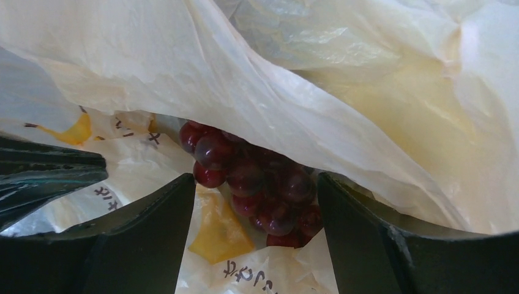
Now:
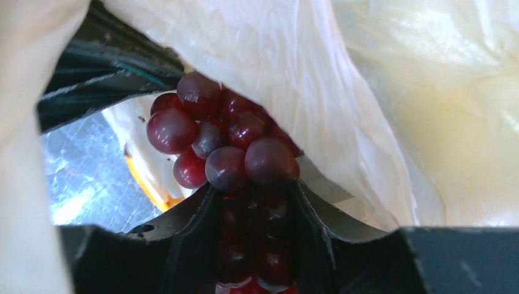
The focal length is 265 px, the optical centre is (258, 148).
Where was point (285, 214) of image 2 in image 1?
moved
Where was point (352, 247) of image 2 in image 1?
on the gripper
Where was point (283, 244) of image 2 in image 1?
moved
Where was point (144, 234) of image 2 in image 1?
on the gripper
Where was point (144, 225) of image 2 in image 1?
on the gripper
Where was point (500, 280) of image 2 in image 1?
on the gripper
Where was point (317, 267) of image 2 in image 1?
on the gripper
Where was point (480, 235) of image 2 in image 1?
on the gripper
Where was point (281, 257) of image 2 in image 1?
moved
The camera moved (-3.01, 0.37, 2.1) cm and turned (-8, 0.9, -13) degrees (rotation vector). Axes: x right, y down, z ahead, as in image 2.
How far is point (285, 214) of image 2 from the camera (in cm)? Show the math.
Match in image 1: it moved, so can't triangulate
Depth ~ 11.1 cm
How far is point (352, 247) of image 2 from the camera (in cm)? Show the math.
Match in image 1: it moves with the camera, so can't triangulate
Depth ~ 4.4 cm
